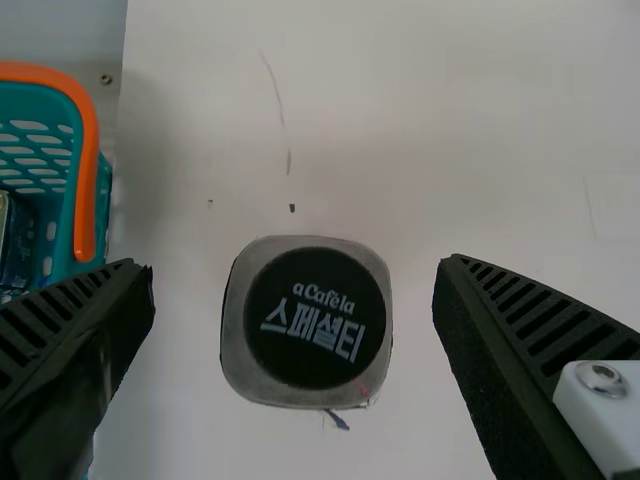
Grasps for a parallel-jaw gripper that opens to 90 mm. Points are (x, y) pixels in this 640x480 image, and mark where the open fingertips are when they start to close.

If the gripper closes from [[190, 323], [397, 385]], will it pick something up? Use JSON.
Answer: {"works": true}

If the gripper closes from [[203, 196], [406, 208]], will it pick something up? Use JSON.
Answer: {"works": false, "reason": "misses"}

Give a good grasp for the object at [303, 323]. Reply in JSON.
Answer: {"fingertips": [[190, 319], [407, 329]]}

